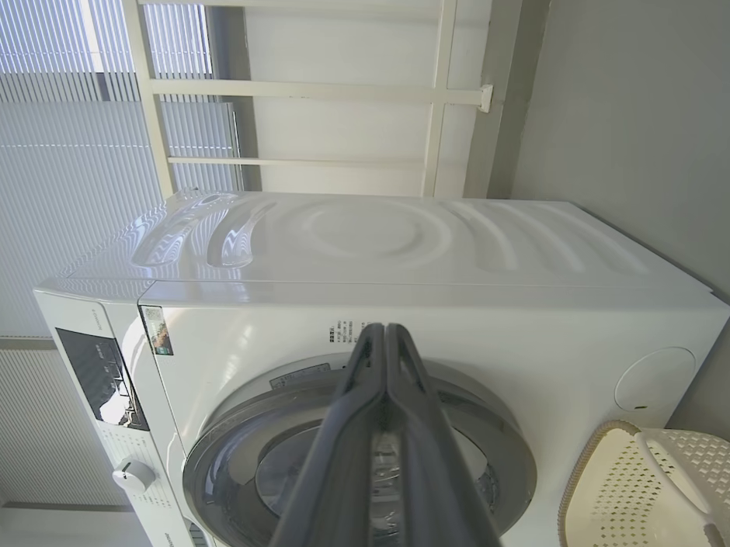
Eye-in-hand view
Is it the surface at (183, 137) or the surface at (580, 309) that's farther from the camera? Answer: The surface at (183, 137), I'd say.
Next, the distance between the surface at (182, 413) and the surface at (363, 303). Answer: That's roughly 0.249 m.
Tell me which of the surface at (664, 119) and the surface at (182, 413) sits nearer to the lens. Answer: The surface at (182, 413) is closer.
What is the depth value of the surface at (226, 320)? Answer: Approximately 0.385 m.
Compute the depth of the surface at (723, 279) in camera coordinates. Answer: Its depth is about 0.440 m.
